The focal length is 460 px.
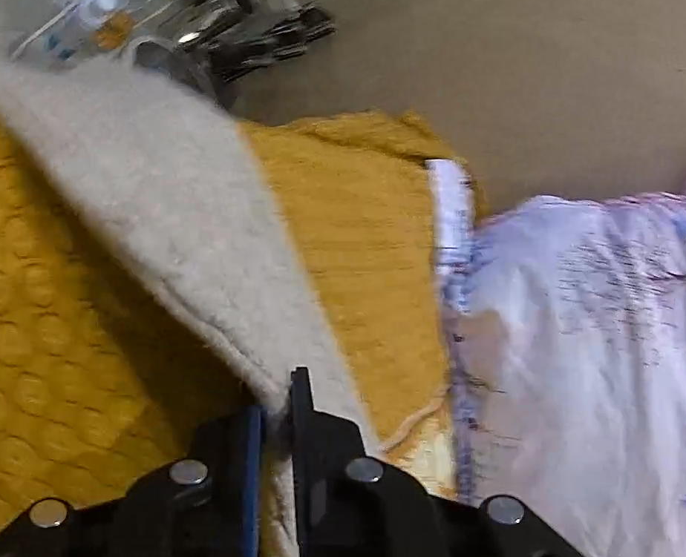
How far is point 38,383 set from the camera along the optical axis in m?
0.092

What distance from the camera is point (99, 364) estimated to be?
10.7 centimetres

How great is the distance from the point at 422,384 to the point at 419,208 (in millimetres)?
128

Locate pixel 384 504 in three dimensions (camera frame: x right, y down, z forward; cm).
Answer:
(0.8, 3.9, 7.2)

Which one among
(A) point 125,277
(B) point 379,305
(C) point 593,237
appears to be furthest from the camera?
(C) point 593,237

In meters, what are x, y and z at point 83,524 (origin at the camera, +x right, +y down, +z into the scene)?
(-0.043, 0.044, 0.061)

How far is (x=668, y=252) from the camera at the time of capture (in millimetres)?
315

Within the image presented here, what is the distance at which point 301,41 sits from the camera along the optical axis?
0.509 m

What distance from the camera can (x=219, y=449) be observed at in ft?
0.287

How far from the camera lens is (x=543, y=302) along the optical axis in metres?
0.330

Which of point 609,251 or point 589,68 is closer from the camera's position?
point 609,251

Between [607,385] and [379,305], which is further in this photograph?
[607,385]

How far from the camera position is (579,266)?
330 mm

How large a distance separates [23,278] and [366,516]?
95mm

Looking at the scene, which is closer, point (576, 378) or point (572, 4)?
point (576, 378)

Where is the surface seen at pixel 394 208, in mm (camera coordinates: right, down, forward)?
(35, -46, 299)

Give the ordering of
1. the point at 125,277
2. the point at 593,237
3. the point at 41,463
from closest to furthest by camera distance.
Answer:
the point at 41,463
the point at 125,277
the point at 593,237

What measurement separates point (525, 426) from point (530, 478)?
0.152ft

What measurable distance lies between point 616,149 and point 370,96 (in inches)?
11.38

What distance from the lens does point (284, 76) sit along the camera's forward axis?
1.833ft

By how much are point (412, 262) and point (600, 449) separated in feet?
0.698

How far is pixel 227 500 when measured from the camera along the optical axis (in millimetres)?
73

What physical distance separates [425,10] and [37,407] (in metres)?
0.537
